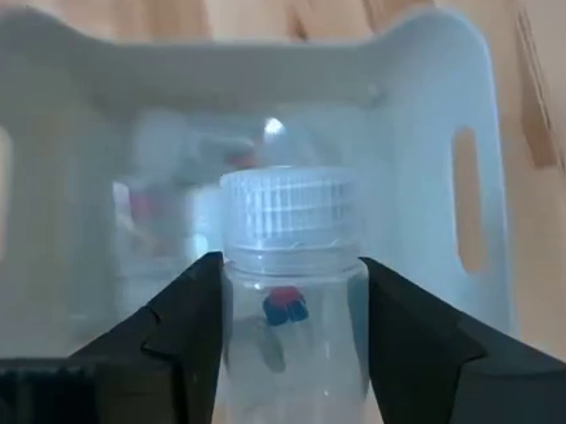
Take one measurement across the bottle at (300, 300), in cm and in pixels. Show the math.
True size ~ 3.0 cm
Edges: (225, 302), (367, 300)
Size in the image = sqrt((367 - 225)**2 + (302 - 300)**2) = 142 px
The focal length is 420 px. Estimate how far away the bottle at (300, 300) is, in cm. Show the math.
Depth = focal length * true size / size in the image = 420 * 3.0 / 142 = 8.9 cm
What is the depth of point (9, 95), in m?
0.177
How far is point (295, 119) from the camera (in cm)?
23.0
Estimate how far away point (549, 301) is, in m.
0.215
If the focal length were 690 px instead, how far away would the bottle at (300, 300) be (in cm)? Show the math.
Depth = focal length * true size / size in the image = 690 * 3.0 / 142 = 14.6 cm
